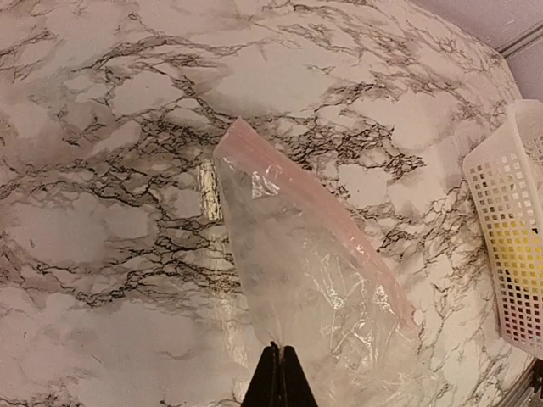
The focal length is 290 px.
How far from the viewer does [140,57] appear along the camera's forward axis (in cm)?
20.3

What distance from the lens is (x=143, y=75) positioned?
201 mm

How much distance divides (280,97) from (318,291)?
0.167m

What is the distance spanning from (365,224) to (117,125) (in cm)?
22.1

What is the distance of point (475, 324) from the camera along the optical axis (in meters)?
0.283

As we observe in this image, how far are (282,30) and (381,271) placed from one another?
10.17 inches

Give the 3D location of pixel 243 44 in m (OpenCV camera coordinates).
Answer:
(-0.031, -0.156, 0.240)

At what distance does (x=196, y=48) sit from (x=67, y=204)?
16.9 centimetres

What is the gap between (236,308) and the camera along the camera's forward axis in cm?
19.4

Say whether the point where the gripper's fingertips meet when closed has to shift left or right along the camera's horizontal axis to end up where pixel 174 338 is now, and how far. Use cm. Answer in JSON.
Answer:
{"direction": "left", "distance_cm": 7.1}

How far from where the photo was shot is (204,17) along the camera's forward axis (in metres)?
0.232

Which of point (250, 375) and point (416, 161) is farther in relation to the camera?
point (416, 161)

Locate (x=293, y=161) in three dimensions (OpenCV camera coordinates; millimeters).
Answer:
(13, -39, 231)

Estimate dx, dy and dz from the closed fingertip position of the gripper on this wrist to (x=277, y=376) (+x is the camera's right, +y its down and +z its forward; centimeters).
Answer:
(-0.1, -0.5, -2.0)

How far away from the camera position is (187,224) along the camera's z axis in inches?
7.63

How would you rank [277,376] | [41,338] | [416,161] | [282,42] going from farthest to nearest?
[416,161]
[282,42]
[41,338]
[277,376]

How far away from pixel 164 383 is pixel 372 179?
0.245 metres

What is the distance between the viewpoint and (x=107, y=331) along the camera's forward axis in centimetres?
15.9

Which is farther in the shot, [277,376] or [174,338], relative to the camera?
[174,338]

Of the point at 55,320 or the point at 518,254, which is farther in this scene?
the point at 518,254

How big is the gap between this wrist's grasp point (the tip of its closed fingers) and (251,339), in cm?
11.0

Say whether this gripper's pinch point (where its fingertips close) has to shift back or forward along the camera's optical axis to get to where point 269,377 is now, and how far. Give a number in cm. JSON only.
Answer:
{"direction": "back", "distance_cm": 2.2}

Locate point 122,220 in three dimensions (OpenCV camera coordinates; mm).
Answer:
(-106, 8, 178)

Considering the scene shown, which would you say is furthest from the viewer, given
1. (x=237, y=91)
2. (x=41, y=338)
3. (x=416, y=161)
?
(x=416, y=161)

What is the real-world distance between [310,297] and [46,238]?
8.00 inches

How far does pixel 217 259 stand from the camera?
0.197 metres

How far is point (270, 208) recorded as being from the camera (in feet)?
0.727
